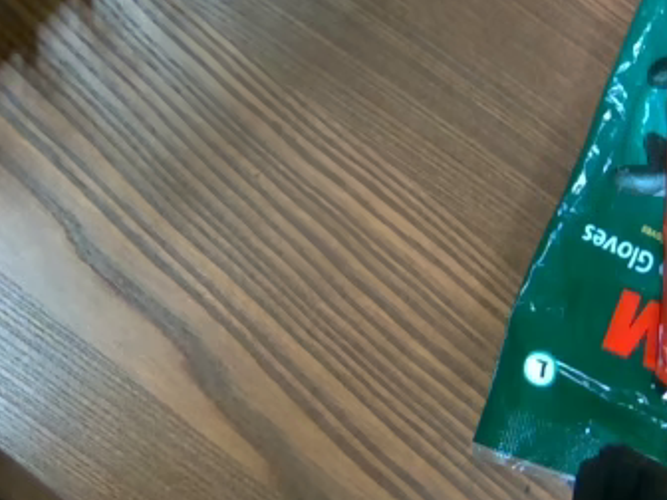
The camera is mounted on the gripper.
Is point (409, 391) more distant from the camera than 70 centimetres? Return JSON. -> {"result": false}
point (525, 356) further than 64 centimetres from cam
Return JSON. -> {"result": false}
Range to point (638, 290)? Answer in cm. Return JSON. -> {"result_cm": 29.3}
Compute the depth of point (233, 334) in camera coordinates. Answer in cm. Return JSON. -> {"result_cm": 29.5}
